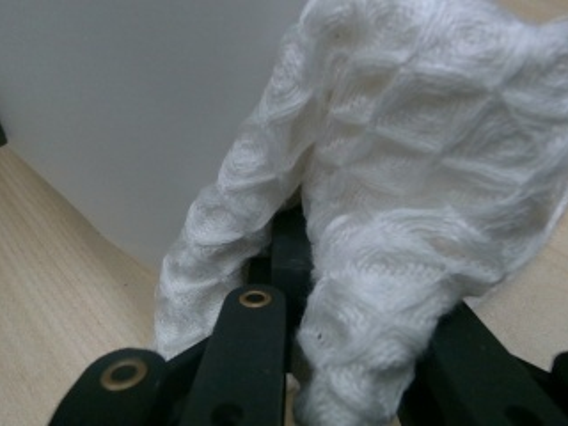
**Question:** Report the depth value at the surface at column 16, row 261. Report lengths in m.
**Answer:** Close to 0.143 m.

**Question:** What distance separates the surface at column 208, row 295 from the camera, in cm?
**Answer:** Close to 9.1 cm.

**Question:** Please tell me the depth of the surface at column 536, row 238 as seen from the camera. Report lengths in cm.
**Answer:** The depth is 6.3 cm.

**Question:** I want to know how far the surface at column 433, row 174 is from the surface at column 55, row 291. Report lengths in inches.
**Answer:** Roughly 5.2 in in a straight line.

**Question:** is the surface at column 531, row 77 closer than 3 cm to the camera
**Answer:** No

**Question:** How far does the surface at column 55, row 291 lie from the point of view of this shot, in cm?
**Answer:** That's 13.6 cm.

